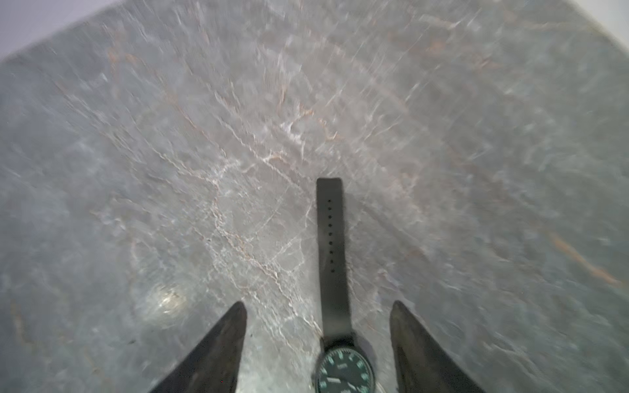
(1) Is the watch at (332, 238) on the gripper's right or left side?
Solution: The watch at (332, 238) is positioned to the gripper's right.
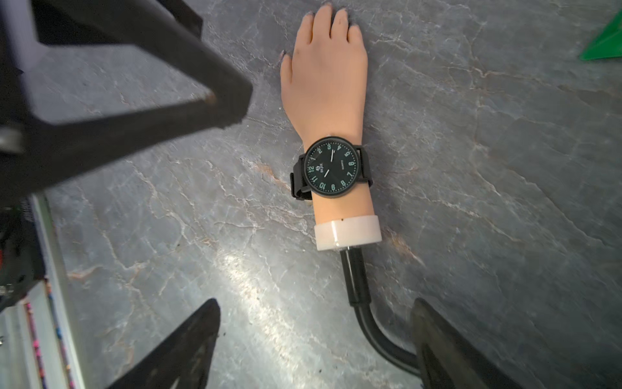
(2) Is the white collar at (348, 232) on the gripper's right or left side?
Solution: The white collar at (348, 232) is positioned to the gripper's right.
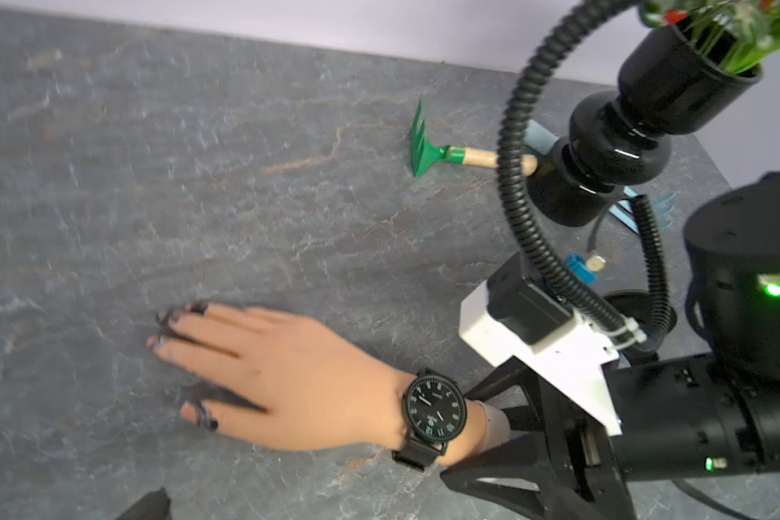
(3) Is the rake at (423, 147) on the gripper's right or left side?
Solution: The rake at (423, 147) is positioned to the gripper's right.
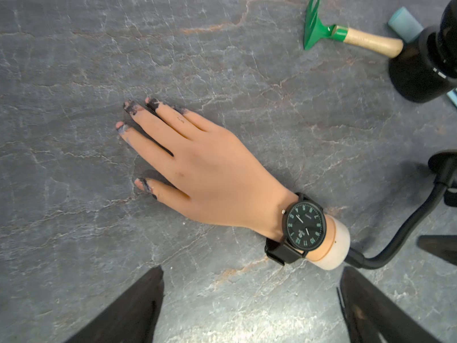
(4) Is the black vase at (446, 59) on the gripper's right or left side?
Solution: The black vase at (446, 59) is positioned to the gripper's right.
